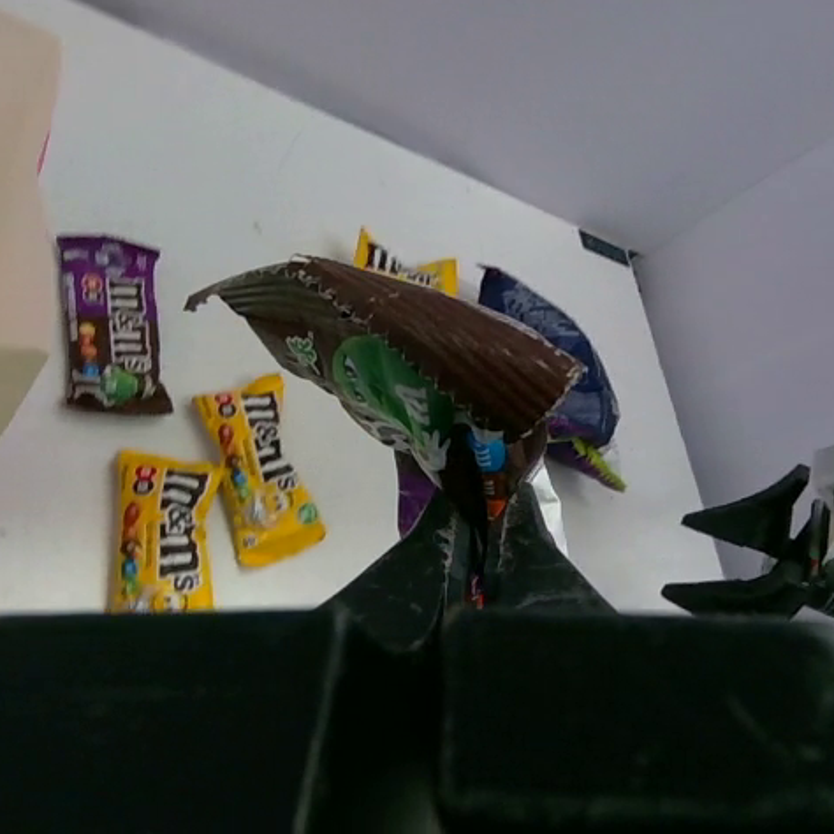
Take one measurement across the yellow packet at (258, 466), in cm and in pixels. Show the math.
Real span ≈ 12.1 cm
Edge pixels: (237, 391), (285, 557)
Span in pixels = √((285 - 237)² + (557 - 391)²) = 173 px
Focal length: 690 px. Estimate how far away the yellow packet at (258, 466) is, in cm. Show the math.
Distance from the camera = focal length · real span / span in pixels = 690 · 12.1 / 173 = 48.3 cm
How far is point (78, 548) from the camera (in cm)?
40.6
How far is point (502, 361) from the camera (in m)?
0.111
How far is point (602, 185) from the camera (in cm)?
90.4
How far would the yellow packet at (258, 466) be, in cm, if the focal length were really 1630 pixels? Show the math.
Distance from the camera = focal length · real span / span in pixels = 1630 · 12.1 / 173 = 114.0 cm
